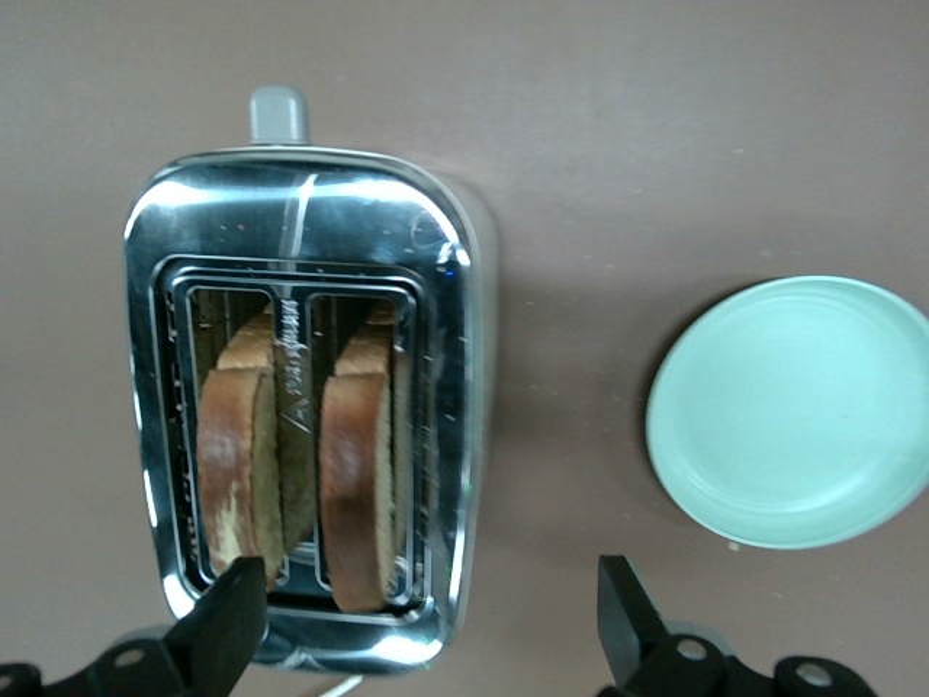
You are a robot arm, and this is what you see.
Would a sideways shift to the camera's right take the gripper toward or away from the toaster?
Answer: away from
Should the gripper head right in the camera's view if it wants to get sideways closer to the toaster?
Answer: no
